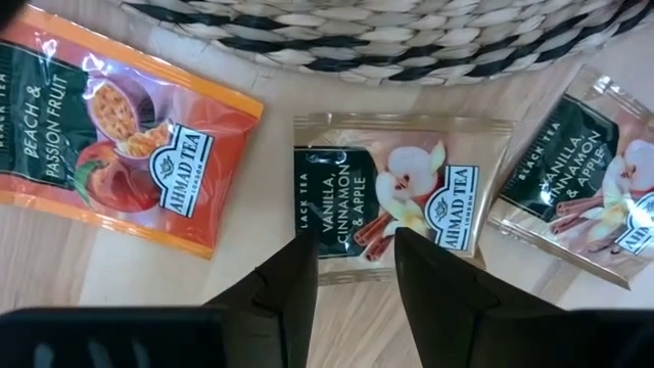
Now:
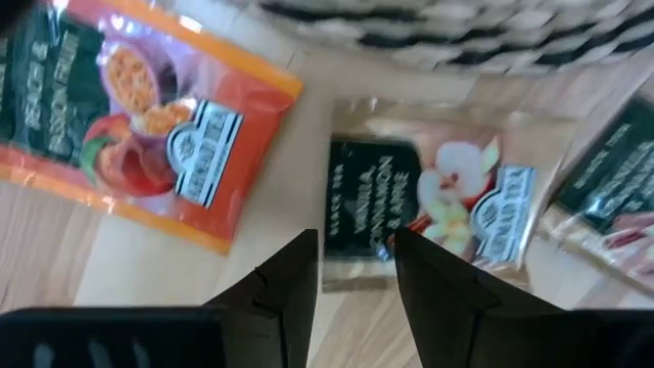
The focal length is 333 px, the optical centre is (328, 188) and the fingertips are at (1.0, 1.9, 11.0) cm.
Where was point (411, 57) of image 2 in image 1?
[358, 76]
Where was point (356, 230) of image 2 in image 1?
[324, 229]
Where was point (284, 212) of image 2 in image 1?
[258, 218]
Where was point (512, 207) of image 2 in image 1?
[460, 201]
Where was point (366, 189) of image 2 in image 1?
[329, 193]
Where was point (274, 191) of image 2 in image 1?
[248, 200]
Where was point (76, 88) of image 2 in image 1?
[66, 121]
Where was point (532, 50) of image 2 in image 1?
[466, 63]
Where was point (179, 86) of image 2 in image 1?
[156, 114]
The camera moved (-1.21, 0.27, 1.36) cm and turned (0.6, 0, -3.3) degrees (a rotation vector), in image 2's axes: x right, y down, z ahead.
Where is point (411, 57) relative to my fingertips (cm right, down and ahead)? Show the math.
Same point in image 1: (358, 76)
Lens distortion: small
Without the rotation = (358, 76) rotated by (-0.6, 0, 3.3) degrees = (364, 82)
Parallax in x = 364 − 411 = -47 px
Pixels from centre = 364 − 328 = 36 px
Depth = (focal length × move right − pixels from centre × move ahead) / parallax = (333 × (-1.21) − 36 × 1.36) / (-47) = (-402.93 − 48.96) / (-47) = -451.89 / (-47) = 9.6 cm
Right of the camera = (x − centre x) × depth / focal length = (411 − 328) × 9.6 / 333 = 2.4 cm
Down from the camera = (y − centre y) × depth / focal length = (57 − 188) × 9.6 / 333 = -3.8 cm
Offset = (right, down, depth) − fingertips = (2.4, -3.8, 9.6) − (1.0, 1.9, 11.0) = (1.4, -5.7, -1.4) cm
If I closed now, would that point be between the fingertips? no
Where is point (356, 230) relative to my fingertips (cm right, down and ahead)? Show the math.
Same point in image 1: (324, 229)
Lens distortion: small
Without the rotation = (324, 229) rotated by (-0.6, 0, 3.3) degrees = (322, 232)
Parallax in x = 322 − 356 = -34 px
Pixels from centre = 322 − 328 = -6 px
Depth = (focal length × move right − pixels from centre × move ahead) / parallax = (333 × (-1.21) − (-6) × 1.36) / (-34) = (-402.93 − (-8.16)) / (-34) = -394.77 / (-34) = 11.6 cm
Right of the camera = (x − centre x) × depth / focal length = (356 − 328) × 11.6 / 333 = 1.0 cm
Down from the camera = (y − centre y) × depth / focal length = (230 − 188) × 11.6 / 333 = 1.5 cm
Offset = (right, down, depth) − fingertips = (1.0, 1.5, 11.6) − (1.0, 1.9, 11.0) = (0.0, -0.4, 0.6) cm
If I closed now, would that point be between the fingertips? maybe
